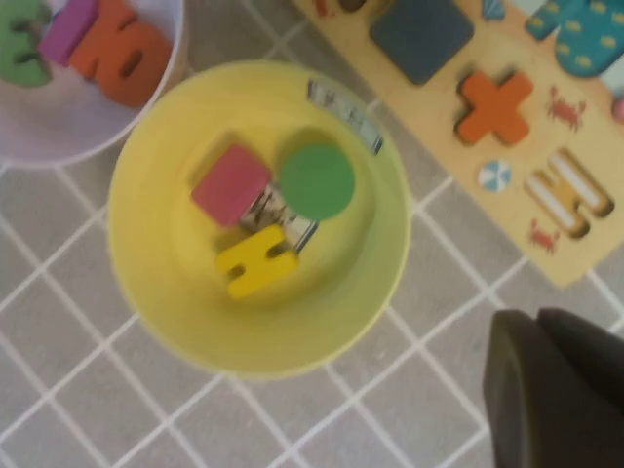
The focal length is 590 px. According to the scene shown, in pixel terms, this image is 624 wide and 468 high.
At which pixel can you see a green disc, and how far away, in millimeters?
[318,181], 261 millimeters

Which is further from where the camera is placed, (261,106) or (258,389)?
(258,389)

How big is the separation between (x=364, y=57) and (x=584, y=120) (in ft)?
0.323

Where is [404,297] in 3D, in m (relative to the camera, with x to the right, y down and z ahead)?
(0.046, 0.027, 0.272)

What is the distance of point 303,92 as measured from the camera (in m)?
0.242

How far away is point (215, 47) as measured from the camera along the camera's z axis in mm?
275

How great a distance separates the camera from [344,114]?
24.0 cm

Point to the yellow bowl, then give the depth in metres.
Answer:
[156,245], 0.263 metres

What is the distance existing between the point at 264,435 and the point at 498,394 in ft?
0.633

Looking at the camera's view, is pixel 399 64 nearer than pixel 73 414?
Yes

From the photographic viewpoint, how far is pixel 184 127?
0.833 feet

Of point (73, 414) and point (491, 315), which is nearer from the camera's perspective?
point (491, 315)

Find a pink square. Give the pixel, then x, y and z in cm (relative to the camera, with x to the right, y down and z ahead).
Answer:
[231, 185], at (-3.3, -2.5, 26.5)

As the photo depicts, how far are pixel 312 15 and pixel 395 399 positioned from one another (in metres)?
0.180

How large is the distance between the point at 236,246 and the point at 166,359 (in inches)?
2.75

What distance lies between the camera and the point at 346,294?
10.19 inches

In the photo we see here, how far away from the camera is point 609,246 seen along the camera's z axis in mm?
258

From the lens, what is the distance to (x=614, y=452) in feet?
0.215

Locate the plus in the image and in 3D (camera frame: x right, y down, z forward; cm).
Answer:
(494, 104), at (8.1, -5.8, 25.2)

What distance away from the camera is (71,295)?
291 millimetres

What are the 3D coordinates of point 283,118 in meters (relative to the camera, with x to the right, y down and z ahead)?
(-0.009, -0.056, 0.268)
